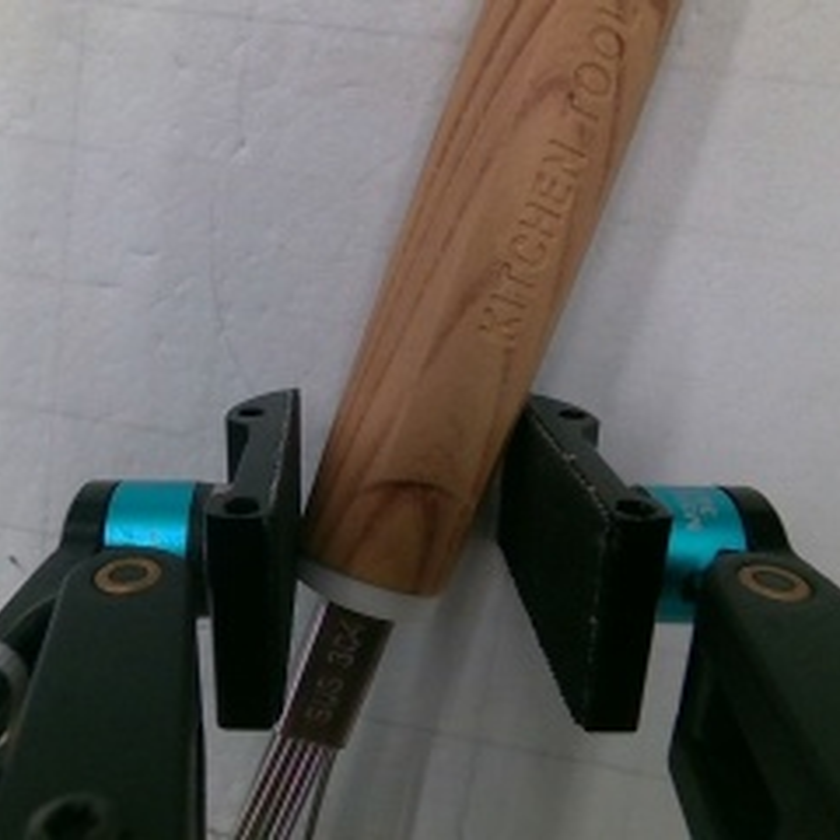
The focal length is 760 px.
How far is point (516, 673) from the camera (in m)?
0.108
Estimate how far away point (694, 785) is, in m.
0.069
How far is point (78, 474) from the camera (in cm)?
11.1
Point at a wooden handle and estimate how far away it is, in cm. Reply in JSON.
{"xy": [558, 75], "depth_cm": 7.6}
